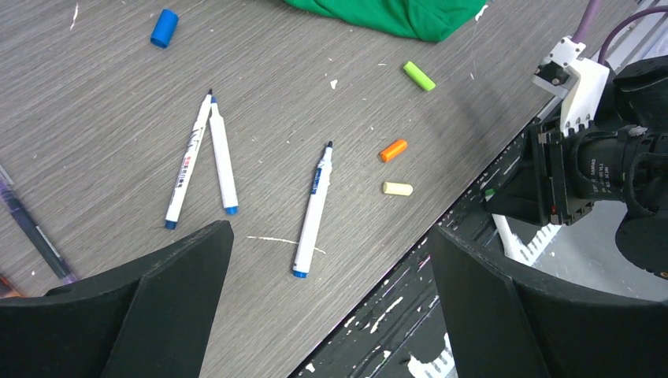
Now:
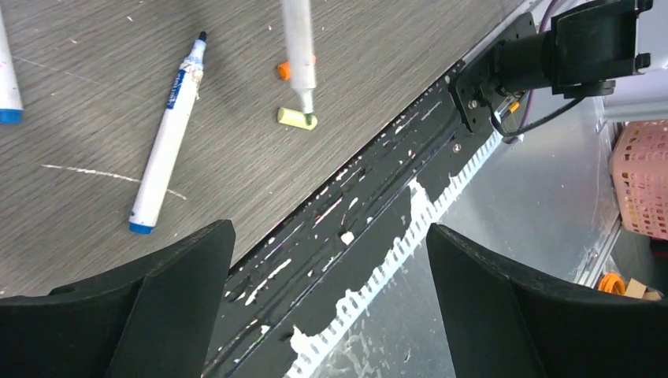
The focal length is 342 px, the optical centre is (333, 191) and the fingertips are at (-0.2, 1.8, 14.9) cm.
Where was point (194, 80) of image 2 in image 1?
[327, 173]
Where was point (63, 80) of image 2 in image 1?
[256, 185]
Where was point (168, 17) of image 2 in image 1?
[309, 136]
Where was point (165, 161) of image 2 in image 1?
[312, 228]
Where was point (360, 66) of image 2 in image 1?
[442, 141]
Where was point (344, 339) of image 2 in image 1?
[454, 370]
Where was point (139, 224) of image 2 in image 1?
[299, 271]
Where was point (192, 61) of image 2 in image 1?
[325, 161]
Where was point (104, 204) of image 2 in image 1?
[278, 259]
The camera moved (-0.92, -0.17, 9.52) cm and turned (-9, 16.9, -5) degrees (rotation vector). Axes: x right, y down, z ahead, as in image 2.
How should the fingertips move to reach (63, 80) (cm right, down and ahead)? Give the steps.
Match in image 1: (256, 185)
Lens distortion: small
Corrected for the turn = (256, 185) rotated by (9, -16.9, 5) degrees = (140, 114)
Parallax in x = 140 - 63 = 77 px
Pixels from centre = 140 - 333 = -193 px
Depth = (focal length * move right - pixels from centre * move ahead) / parallax = (342 * (-0.92) - (-193) * 9.52) / 77 = (-314.64 - (-1837.36)) / 77 = 1522.72 / 77 = 19.8 cm
Right of the camera ~ -15.9 cm
Down from the camera ~ -6.5 cm
From the fingertips = (right, down, depth) - fingertips = (-15.9, -6.5, 19.8) - (-0.2, 1.8, 14.9) = (-15.7, -8.3, 4.9) cm
Between the fingers? no
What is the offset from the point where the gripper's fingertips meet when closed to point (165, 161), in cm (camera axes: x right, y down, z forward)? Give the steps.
Match in image 1: (312, 228)
Lens distortion: small
Corrected for the turn = (312, 228) rotated by (9, -16.9, 5) degrees = (205, 168)
Parallax in x = 205 - 165 = 40 px
Pixels from centre = 205 - 333 = -128 px
Depth = (focal length * move right - pixels from centre * move ahead) / parallax = (342 * (-0.92) - (-128) * 9.52) / 40 = (-314.64 - (-1218.56)) / 40 = 903.92 / 40 = 22.6 cm
Right of the camera = (x - centre x) * depth / focal length = (165 - 333) * 22.6 / 342 = -11.1 cm
Down from the camera = (y - centre y) * depth / focal length = (161 - 191) * 22.6 / 342 = -2.0 cm
From the fingertips = (right, down, depth) - fingertips = (-11.1, -2.0, 22.6) - (-0.2, 1.8, 14.9) = (-10.9, -3.8, 7.7) cm
Between the fingers? no
